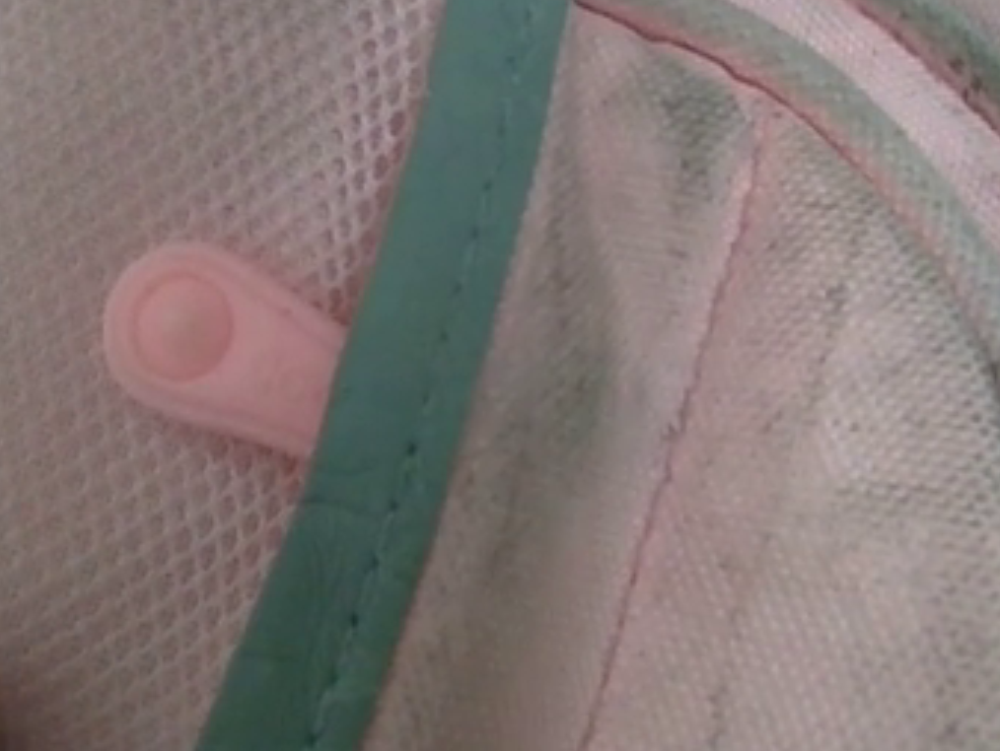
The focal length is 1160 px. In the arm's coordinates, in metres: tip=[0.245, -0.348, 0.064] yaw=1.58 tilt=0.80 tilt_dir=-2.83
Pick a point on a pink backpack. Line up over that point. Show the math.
Pink backpack: at (705, 303)
Going straight down, the gripper lands at: (460, 695)
Error right in the image ≈ 0.021 m
Error up in the image ≈ 0.029 m
Image right, in the arm's axes = (cos(yaw), sin(yaw)) = (cos(1.58), sin(1.58)) = (-0.009, 1.000)
Image up, in the arm's axes = (-sin(yaw), cos(yaw)) = (-1.000, -0.009)
Move = error right * image right + error up * image up = 0.021 * (-0.009, 1.000) + 0.029 * (-1.000, -0.009) = (-0.029, 0.021) m
Target = tip + move = (0.245, -0.348) + (-0.029, 0.021) = (0.216, -0.327) m
Distance to move = sqrt((-0.029)^2 + 0.021^2) = 0.036 m
Already lined up (within 0.02 m)? 0.036 >= 0.02, so no
